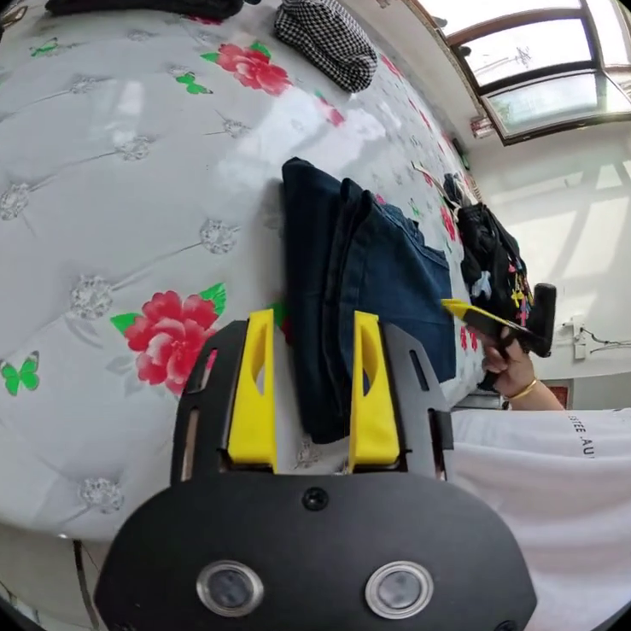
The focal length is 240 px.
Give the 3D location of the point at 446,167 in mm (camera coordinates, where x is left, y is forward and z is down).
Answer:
(-753, 1111, -855)

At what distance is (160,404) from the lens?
172 millimetres

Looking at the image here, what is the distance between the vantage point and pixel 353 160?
431 mm

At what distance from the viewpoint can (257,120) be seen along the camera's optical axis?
28.0cm

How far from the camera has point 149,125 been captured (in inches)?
6.99

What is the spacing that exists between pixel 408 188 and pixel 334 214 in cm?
49.7

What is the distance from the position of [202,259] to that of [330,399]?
0.632ft

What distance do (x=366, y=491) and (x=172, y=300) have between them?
0.686 ft

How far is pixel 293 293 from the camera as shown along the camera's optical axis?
0.254 metres

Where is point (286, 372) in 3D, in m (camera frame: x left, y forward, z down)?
(0.032, 0.262, 0.063)

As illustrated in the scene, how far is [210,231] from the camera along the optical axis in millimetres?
223

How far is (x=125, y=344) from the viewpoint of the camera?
161mm

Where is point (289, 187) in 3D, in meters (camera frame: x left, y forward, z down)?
(0.031, 0.259, -0.151)

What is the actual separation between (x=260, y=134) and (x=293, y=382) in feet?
1.108

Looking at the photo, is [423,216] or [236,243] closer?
[236,243]

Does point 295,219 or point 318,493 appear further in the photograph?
point 295,219

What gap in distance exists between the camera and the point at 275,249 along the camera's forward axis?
0.275 metres

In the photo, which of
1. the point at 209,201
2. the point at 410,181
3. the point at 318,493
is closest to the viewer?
the point at 318,493

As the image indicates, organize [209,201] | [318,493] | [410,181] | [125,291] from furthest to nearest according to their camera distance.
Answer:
1. [410,181]
2. [209,201]
3. [125,291]
4. [318,493]

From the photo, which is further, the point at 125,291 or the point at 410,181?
the point at 410,181

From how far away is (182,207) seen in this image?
0.672 feet

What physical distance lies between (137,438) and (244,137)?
1.188 feet

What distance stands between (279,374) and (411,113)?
1.352 m
